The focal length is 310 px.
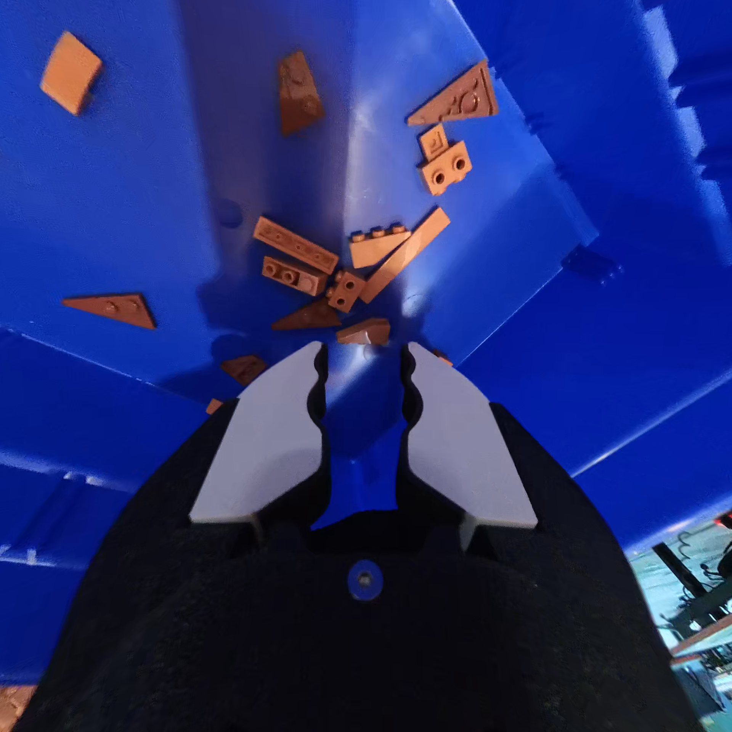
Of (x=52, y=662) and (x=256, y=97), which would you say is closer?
(x=52, y=662)

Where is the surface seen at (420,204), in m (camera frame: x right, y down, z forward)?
(0.021, -0.064, 0.121)

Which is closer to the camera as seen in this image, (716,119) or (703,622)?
(716,119)

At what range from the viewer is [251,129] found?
10.1 centimetres

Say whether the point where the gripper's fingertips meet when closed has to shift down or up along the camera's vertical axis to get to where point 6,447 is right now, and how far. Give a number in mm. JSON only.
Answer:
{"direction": "down", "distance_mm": 35}

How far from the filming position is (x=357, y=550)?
11.8 cm

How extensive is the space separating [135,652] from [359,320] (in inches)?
4.92

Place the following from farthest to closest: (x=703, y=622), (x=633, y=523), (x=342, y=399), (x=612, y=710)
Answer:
(x=703, y=622)
(x=342, y=399)
(x=633, y=523)
(x=612, y=710)

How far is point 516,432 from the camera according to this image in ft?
0.277

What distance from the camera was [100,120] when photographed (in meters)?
0.094

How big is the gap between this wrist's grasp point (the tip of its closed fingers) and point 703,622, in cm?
290.8

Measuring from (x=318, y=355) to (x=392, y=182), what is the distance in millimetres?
71

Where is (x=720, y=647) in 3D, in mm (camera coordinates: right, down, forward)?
(4334, 3443, 3756)

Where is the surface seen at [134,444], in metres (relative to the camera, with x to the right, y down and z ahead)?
(-0.095, 0.032, 0.126)

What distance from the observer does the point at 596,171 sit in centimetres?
10.8

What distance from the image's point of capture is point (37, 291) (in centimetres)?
11.8

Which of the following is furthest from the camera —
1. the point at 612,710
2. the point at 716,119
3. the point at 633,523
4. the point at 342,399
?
the point at 342,399

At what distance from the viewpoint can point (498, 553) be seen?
0.189 ft

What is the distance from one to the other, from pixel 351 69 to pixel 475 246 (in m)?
0.077

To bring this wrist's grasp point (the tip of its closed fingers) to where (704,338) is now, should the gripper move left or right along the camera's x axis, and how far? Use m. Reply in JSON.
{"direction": "right", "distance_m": 0.109}

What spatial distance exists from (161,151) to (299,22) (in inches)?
2.24

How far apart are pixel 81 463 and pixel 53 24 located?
0.131 meters

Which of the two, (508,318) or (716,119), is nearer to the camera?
(716,119)

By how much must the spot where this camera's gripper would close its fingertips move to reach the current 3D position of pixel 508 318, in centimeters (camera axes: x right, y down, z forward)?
(7.4, -1.6, 1.5)

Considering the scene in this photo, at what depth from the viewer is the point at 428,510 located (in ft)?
0.230

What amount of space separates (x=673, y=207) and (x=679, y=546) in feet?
13.868

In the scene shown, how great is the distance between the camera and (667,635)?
135.43 inches
